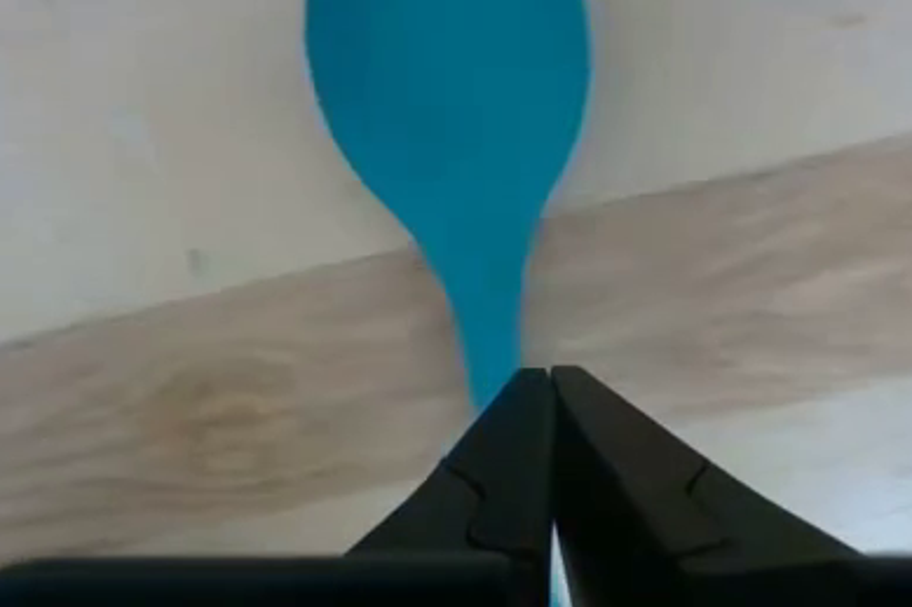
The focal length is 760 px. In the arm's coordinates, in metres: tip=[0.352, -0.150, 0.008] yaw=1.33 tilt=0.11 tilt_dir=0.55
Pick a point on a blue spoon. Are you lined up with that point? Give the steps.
Blue spoon: pixel (448, 57)
Spot straight below the gripper: (537, 333)
Gap right in the image ≈ -0.013 m
Gap up in the image ≈ 0.046 m
Image right, in the arm's axes = (cos(yaw), sin(yaw)) = (cos(1.33), sin(1.33)) = (0.238, 0.971)
Image up, in the arm's axes = (-sin(yaw), cos(yaw)) = (-0.971, 0.238)
Move = gap right × image right + gap up × image up = -0.013 × (0.238, 0.971) + 0.046 × (-0.971, 0.238) = (-0.048, -0.002) m
Target = tip + move = (0.352, -0.150) + (-0.048, -0.002) = (0.304, -0.152) m
Length of the move = √((-0.048)² + (-0.002)²) = 0.048 m
Lined up (within 0.02 m)? 0.048 ≥ 0.02, so no
